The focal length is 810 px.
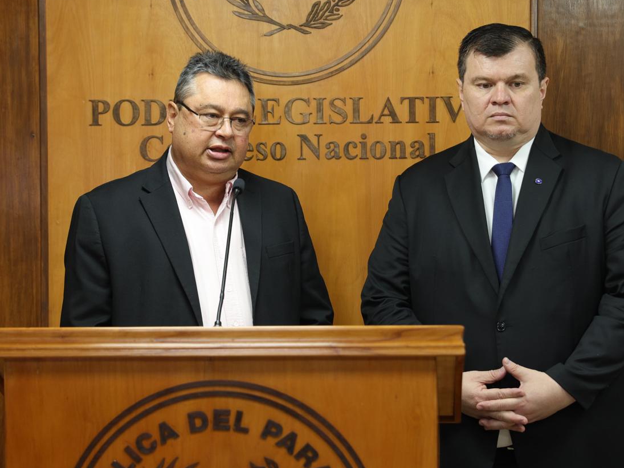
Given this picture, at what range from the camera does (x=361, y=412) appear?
1694 mm

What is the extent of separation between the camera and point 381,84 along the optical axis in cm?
311

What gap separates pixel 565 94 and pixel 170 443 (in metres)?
2.10

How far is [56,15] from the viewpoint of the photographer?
314 centimetres

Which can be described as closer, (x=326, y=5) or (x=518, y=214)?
(x=518, y=214)

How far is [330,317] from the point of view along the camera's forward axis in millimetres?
2798

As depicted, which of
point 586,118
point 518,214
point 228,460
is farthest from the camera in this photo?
point 586,118

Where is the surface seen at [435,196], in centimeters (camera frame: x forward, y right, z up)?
(254, 39, 12)

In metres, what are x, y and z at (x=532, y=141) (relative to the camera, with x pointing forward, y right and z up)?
(2.51, 0.68, 0.29)

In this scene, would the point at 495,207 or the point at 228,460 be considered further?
the point at 495,207

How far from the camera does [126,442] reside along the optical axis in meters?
1.70

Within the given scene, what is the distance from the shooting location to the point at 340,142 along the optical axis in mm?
3130

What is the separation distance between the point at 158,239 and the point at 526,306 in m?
1.14

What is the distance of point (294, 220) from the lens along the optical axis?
2784mm

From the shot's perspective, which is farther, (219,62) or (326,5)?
(326,5)

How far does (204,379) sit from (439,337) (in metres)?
0.50

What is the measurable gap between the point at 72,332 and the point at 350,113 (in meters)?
1.70

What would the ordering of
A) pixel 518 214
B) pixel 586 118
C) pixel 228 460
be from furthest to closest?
pixel 586 118 > pixel 518 214 > pixel 228 460

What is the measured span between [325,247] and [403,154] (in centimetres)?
47

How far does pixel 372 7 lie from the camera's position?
3.11 meters

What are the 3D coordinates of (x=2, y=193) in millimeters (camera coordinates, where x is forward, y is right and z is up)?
(3155, -1201, 157)

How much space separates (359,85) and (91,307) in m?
1.33

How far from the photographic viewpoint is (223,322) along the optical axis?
2547mm
